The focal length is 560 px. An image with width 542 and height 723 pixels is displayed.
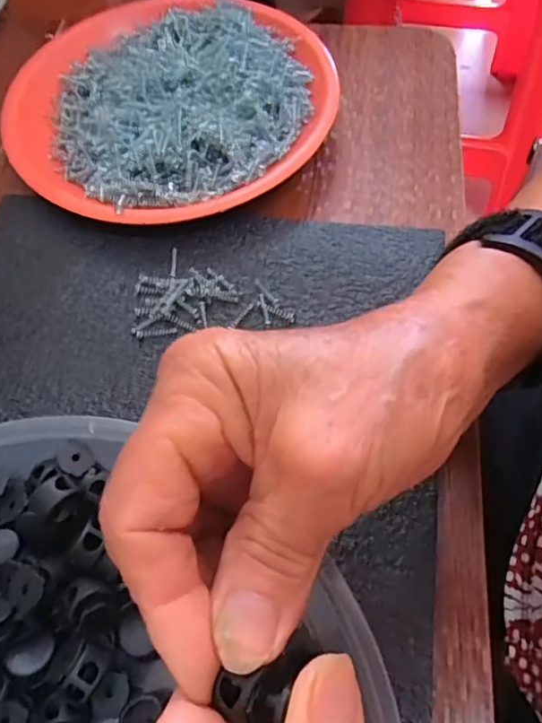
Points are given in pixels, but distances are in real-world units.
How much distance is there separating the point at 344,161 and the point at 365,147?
0.019m

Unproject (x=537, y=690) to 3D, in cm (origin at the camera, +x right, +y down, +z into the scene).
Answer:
(13.8, 17.0, 28.9)

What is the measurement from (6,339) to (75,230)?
73 mm

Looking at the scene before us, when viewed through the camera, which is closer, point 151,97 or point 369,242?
point 369,242

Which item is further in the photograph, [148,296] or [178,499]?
[148,296]

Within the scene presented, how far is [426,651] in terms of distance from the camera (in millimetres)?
208

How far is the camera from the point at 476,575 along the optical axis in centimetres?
23.1

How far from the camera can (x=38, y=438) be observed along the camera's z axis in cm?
21.8

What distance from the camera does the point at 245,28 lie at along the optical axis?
0.345m

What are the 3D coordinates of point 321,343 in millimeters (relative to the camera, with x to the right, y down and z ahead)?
(13, -5, 143)

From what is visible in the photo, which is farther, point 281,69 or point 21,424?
point 281,69

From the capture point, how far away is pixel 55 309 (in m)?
0.285

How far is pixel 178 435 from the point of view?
0.442 ft

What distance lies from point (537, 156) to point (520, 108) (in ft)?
0.726

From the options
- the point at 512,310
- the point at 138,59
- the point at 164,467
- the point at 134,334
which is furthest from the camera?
the point at 138,59

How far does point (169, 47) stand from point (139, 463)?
30.3 cm

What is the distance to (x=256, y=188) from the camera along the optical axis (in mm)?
293

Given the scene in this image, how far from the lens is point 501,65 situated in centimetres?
104.3

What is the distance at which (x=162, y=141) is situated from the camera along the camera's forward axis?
1.006 feet

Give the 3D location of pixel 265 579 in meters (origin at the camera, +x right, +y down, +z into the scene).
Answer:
(-0.001, 0.054, 0.139)

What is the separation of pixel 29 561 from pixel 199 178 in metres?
0.212

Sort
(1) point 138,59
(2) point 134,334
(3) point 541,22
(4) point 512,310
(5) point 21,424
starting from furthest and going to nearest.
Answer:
(3) point 541,22
(1) point 138,59
(2) point 134,334
(5) point 21,424
(4) point 512,310

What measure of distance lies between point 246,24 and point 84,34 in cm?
10.8
